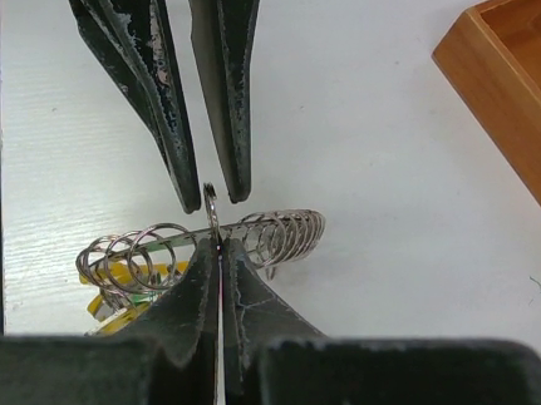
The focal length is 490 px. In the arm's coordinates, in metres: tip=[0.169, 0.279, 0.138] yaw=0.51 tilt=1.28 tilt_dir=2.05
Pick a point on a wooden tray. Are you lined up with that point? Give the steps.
Wooden tray: pixel (536, 58)
Going straight down, the gripper lands at: (202, 312)
Offset right in the picture ~ 0.238 m
Offset up in the picture ~ 0.181 m
Picture right, in the arm's axes = (cos(yaw), sin(yaw)) = (cos(0.51), sin(0.51)) = (0.873, 0.488)
Picture up, in the arm's axes = (-sin(yaw), cos(yaw)) = (-0.488, 0.873)
Move = offset right * picture right + offset up * picture up = 0.238 * (0.873, 0.488) + 0.181 * (-0.488, 0.873) = (0.119, 0.274) m
New position = tip + move = (0.169, 0.279) + (0.119, 0.274) = (0.288, 0.553) m
Distance to move = sqrt(0.119**2 + 0.274**2) = 0.299 m
Lined up (within 0.02 m)? 0.299 >= 0.02, so no
